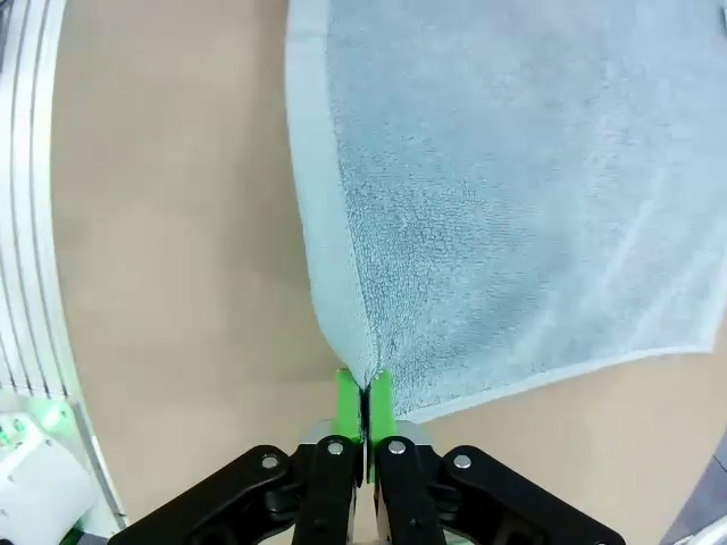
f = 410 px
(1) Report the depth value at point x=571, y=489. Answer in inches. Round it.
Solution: approximately 11in
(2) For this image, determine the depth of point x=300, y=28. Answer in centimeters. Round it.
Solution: approximately 17cm
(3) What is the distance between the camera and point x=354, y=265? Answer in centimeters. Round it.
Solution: approximately 18cm
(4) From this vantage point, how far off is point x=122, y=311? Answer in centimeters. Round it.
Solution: approximately 20cm
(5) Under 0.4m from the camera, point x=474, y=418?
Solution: yes
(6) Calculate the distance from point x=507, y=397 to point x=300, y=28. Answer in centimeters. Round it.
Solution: approximately 24cm
